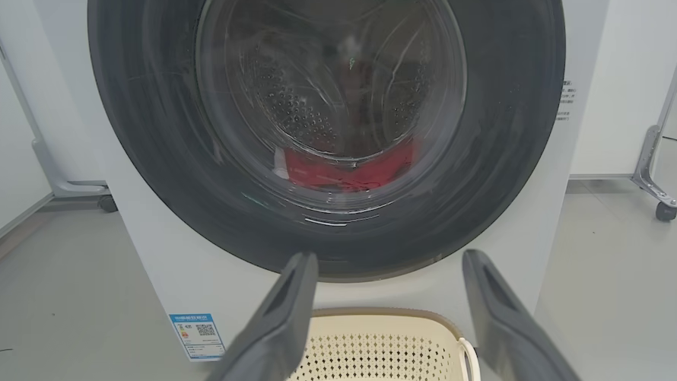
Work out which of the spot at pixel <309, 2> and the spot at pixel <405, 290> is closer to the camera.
spot at pixel <309, 2>
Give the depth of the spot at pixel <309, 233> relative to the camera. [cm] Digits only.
46.7
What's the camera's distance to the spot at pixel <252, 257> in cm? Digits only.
47.9
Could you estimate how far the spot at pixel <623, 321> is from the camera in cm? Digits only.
62.1
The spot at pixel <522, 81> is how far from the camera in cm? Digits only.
37.2
